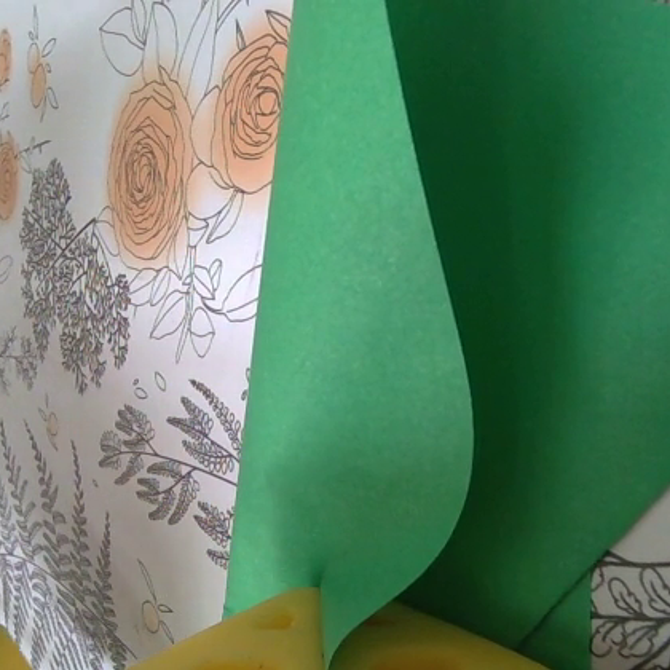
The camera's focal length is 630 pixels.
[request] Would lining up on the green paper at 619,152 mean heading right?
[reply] Yes
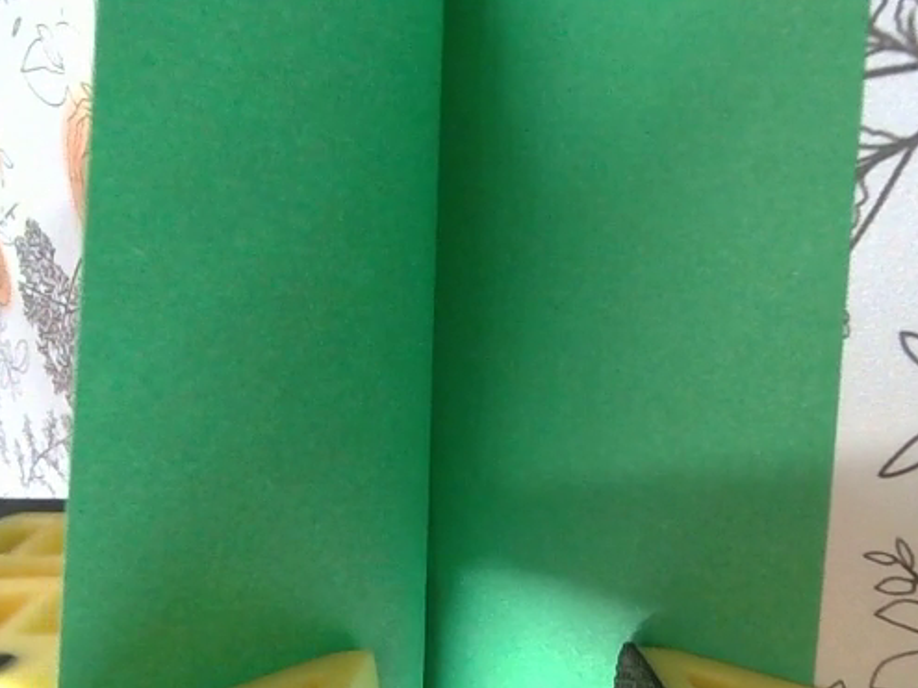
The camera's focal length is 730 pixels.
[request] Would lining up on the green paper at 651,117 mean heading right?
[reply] Yes
